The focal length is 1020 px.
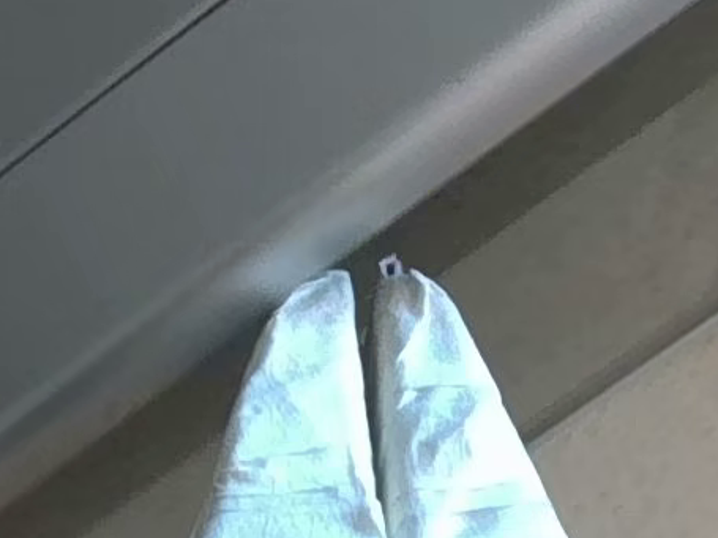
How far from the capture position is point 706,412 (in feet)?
1.211

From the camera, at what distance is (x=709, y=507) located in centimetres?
35.9

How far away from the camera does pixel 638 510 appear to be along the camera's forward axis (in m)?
0.364

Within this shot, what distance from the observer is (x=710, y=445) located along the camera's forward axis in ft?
1.199

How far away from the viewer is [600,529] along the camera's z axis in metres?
0.364

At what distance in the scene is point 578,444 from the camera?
0.377 m
